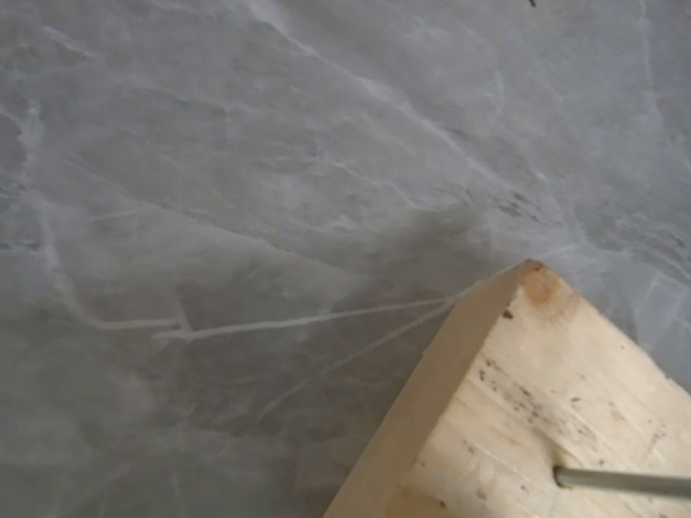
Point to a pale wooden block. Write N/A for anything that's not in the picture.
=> (616, 516)
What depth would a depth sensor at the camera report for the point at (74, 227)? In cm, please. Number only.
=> 13.8
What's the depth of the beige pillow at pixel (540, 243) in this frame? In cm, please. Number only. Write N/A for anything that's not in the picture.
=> N/A
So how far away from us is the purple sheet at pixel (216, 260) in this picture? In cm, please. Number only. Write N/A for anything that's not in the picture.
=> N/A
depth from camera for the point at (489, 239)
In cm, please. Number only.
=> 17.1
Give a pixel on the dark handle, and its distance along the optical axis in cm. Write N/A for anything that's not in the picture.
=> N/A
